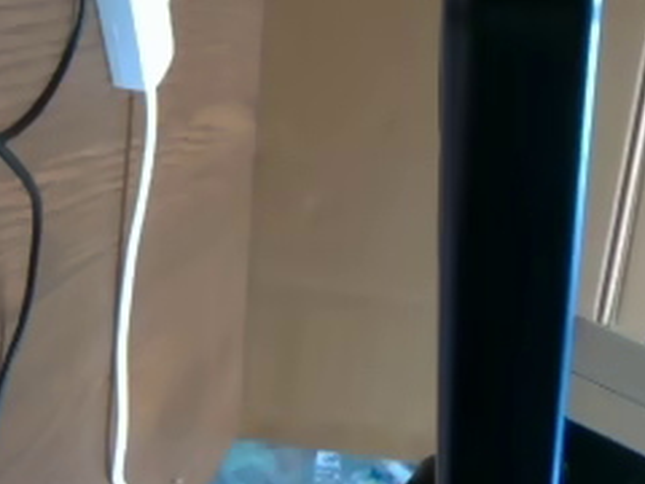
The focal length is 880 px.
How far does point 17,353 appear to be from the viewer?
20.46 inches

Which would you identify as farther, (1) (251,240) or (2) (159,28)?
(1) (251,240)

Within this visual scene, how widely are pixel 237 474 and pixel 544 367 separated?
115.4 cm

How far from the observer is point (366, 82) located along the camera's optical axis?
994 mm

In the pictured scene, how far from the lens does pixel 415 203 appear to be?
1.018 m

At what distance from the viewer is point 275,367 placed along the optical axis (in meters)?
1.095

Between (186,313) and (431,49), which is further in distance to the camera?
(431,49)

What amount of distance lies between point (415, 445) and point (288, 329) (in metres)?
0.219

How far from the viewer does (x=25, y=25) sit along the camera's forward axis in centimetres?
48.6

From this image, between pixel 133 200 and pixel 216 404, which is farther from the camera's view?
pixel 216 404

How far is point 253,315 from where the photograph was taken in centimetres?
108.4

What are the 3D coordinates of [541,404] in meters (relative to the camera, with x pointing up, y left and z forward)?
(-0.012, -0.016, 0.060)

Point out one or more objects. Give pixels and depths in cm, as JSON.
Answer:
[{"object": "phone", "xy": [525, 208], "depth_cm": 5.5}]

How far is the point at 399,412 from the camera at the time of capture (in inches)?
42.96

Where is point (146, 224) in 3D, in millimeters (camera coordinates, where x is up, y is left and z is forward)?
(12, 132, 704)

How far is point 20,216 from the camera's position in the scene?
0.506 metres

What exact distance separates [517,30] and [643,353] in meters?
0.123

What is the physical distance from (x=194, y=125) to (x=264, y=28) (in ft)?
0.820
